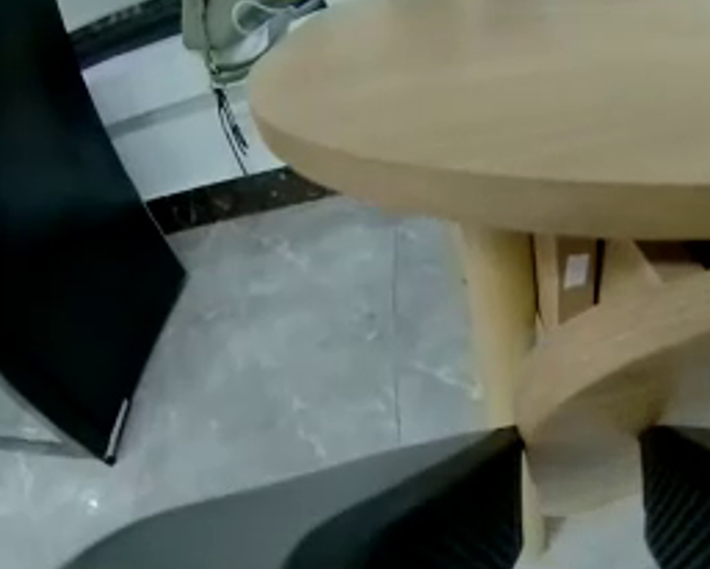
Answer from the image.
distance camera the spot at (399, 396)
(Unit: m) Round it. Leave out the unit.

0.58

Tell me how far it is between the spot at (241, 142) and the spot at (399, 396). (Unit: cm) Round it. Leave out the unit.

60

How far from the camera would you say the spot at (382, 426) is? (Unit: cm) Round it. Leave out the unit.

56

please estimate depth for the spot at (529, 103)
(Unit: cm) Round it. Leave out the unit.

10

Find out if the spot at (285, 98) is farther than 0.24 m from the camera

no

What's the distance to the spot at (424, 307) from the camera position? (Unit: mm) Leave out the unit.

675

